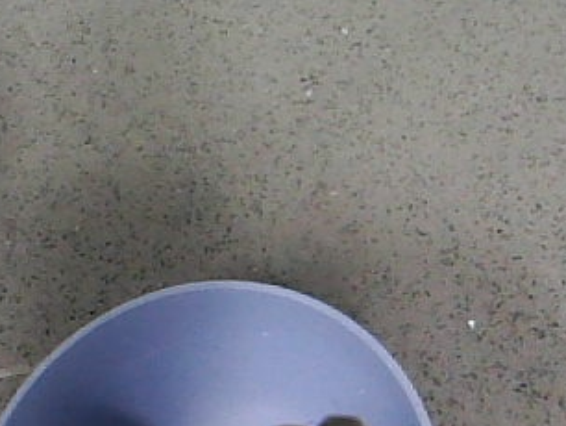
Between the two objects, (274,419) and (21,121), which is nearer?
(274,419)

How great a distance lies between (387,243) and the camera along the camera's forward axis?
1.283ft

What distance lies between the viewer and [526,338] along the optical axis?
358 mm

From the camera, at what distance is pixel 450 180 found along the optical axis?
0.40 metres

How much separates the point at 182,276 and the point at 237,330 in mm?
81

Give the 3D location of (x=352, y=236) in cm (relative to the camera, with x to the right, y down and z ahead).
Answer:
(3.1, 1.0, 39.6)

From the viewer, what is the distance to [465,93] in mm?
424

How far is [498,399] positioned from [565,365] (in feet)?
0.10

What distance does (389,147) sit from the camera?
41.7 centimetres

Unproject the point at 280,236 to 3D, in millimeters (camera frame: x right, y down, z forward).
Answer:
(-1, 10, 402)

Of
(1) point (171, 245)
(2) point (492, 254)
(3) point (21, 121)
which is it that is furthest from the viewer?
(3) point (21, 121)

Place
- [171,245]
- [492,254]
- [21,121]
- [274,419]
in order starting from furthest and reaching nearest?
[21,121], [171,245], [492,254], [274,419]

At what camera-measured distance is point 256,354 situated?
0.33 metres

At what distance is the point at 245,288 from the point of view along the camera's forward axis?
310mm

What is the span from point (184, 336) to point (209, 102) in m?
0.15

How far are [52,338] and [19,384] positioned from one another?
0.02m

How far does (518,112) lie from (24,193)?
23.6cm

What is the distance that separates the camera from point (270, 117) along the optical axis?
437mm

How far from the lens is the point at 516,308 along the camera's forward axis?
365 millimetres

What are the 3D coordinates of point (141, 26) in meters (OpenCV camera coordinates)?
(-0.074, -0.097, 0.481)

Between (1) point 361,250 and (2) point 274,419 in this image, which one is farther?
(1) point 361,250

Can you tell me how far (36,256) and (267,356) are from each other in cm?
14.2

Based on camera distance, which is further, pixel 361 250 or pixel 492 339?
pixel 361 250
